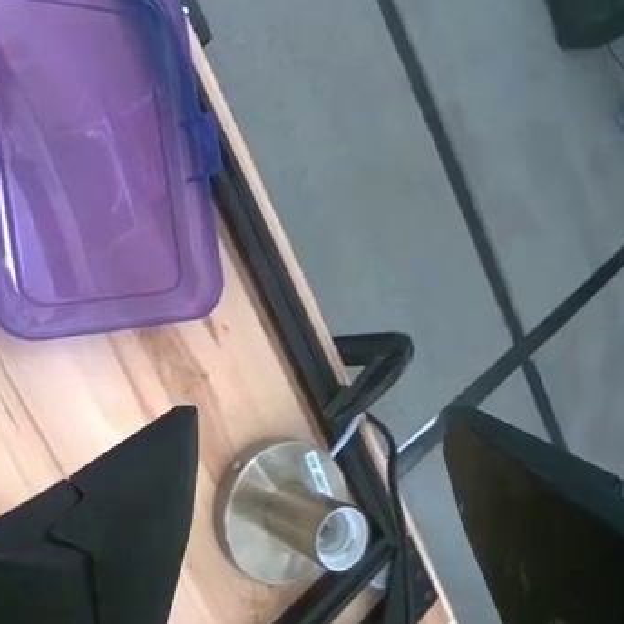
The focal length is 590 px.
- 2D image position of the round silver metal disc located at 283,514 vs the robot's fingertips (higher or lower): lower
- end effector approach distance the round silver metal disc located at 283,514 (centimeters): 21.5
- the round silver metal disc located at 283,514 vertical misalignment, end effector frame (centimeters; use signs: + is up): -18.9
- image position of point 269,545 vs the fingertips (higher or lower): lower
